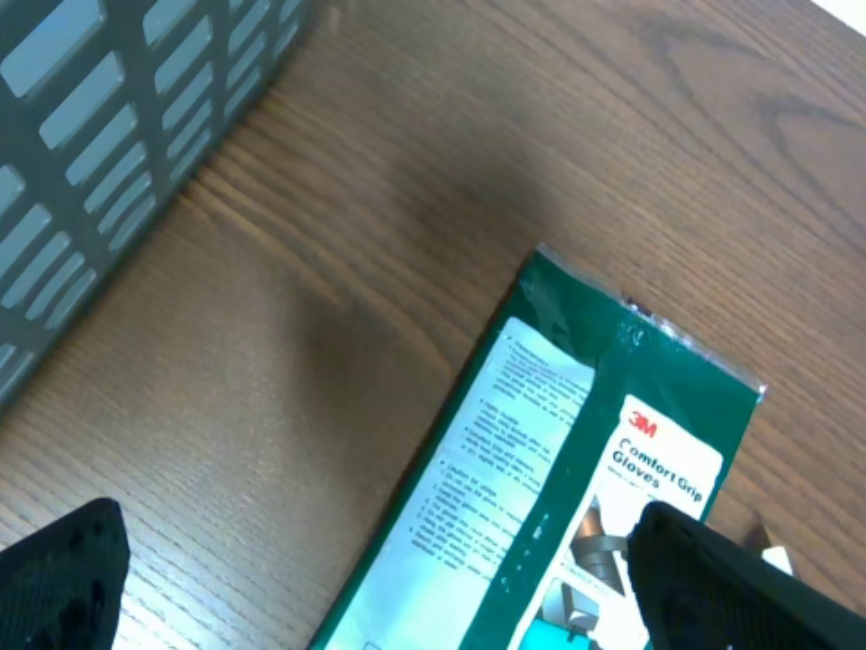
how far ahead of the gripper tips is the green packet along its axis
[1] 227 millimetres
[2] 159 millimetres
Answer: 2
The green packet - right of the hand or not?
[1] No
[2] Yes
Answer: 2
